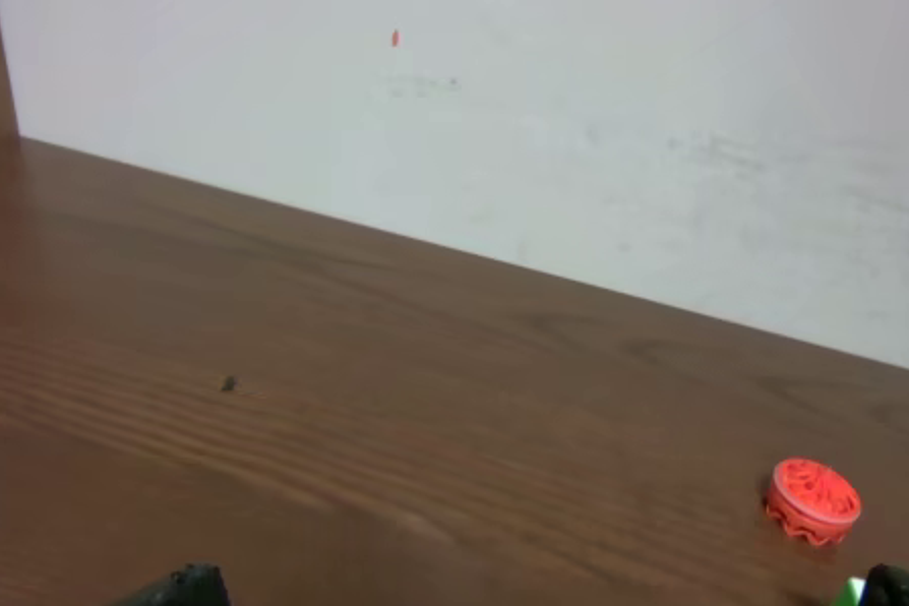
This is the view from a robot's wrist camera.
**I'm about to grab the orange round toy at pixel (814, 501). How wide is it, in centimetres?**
Approximately 4.9 cm.

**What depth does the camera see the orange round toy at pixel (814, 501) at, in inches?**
Approximately 14.7 in.

